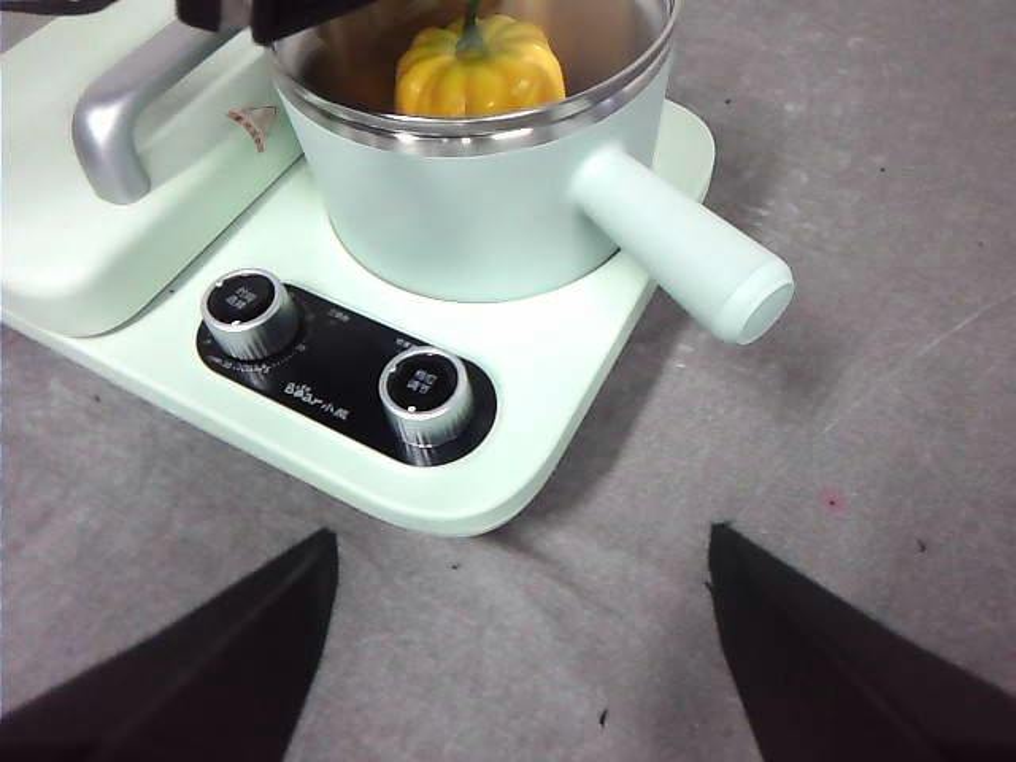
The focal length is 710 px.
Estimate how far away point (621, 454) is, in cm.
32.4
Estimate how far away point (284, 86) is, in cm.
25.4
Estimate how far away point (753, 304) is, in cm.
22.0
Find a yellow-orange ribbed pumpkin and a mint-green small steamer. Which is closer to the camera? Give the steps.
Yellow-orange ribbed pumpkin: pixel (478, 67), depth ~ 30.9 cm
Mint-green small steamer: pixel (478, 205), depth ~ 25.7 cm
Comparison: 25.7 < 30.9
Closer: mint-green small steamer
